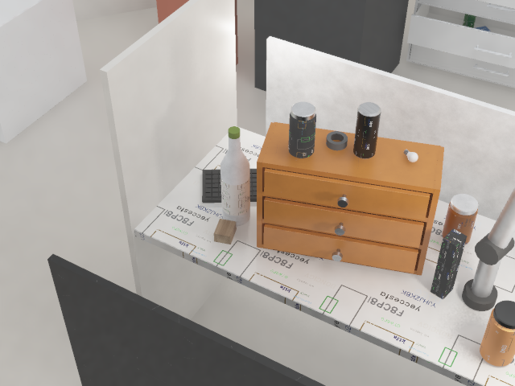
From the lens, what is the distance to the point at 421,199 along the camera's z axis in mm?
1780

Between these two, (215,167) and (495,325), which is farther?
(215,167)

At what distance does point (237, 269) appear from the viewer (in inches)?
77.90

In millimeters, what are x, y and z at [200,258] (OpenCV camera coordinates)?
(-147, 170, 2007)

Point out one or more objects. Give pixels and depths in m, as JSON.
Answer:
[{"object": "bottle", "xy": [235, 181], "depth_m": 1.981}, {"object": "block", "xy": [224, 231], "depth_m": 2.037}]

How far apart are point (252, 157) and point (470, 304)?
78.0 cm

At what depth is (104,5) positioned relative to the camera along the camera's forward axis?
408.0 cm

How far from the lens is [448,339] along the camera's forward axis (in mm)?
1819

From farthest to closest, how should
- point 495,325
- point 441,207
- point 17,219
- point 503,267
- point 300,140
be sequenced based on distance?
point 17,219
point 441,207
point 503,267
point 300,140
point 495,325

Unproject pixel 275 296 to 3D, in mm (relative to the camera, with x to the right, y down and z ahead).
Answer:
(45, 259, 1934)

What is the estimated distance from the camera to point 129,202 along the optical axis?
6.614 ft

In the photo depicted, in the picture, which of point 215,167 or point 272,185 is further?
point 215,167

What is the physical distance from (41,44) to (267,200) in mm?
1823

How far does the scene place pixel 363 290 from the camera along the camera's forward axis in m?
1.928

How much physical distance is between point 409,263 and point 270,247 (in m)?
0.356

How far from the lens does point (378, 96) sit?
2.354 metres

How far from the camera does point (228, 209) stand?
2.058 m

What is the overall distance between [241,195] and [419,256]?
48.0 centimetres
